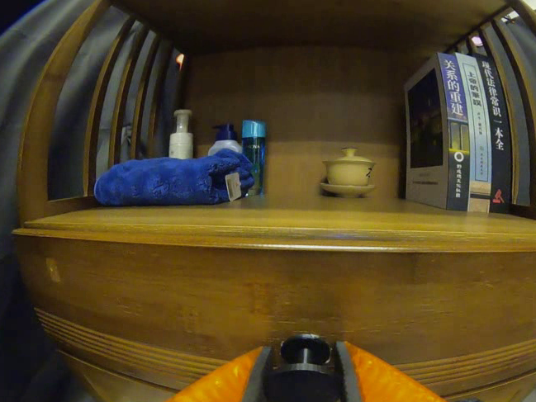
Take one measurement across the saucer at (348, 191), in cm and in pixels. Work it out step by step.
Physical span: about 7.2 cm
Edges: (323, 189), (370, 191)
Apparent span = sqrt((370 - 323)^2 + (191 - 189)^2) = 47 px
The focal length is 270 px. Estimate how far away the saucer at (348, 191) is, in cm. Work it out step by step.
Depth = focal length * physical span / apparent span = 270 * 7.2 / 47 = 41.4 cm
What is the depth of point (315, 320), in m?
0.156
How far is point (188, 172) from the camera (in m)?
0.258
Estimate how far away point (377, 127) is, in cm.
46.1
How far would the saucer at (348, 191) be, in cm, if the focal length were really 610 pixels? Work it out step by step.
Depth = focal length * physical span / apparent span = 610 * 7.2 / 47 = 93.4 cm
